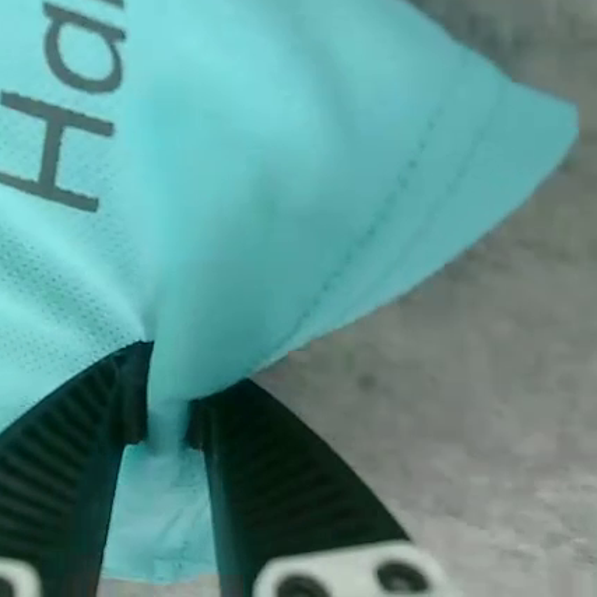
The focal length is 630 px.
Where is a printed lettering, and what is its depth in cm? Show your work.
Pixel: (72, 74)
Edges: (45, 40), (122, 66)
Size in the image = sqrt((122 - 45)**2 + (66 - 40)**2) = 81 px
Actual size ~ 1.4 cm
Depth = focal length * actual size / size in the image = 630 * 1.4 / 81 = 10.9 cm
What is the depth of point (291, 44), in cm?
10.0
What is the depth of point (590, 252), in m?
0.12
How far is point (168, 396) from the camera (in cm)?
12.4
